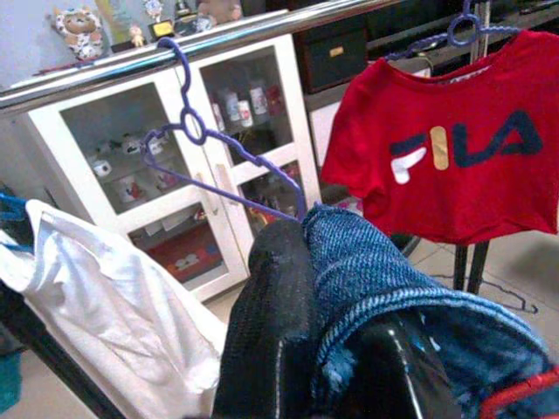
How far off is the spot at (265,63) from the spot at (231,257) in cm?

around 64.4 cm

Which is farther from the spot the photo was taken from, the spot at (485,331) or the spot at (112,37)?

the spot at (112,37)

If I'm looking through this camera, how far away is the spot at (106,190) in cm?

around 100.8 cm

the depth at the spot at (239,96) in cm?

around 111.3 cm

Where along the depth axis is the spot at (231,257), counting from the camera in cm?

around 123.8 cm

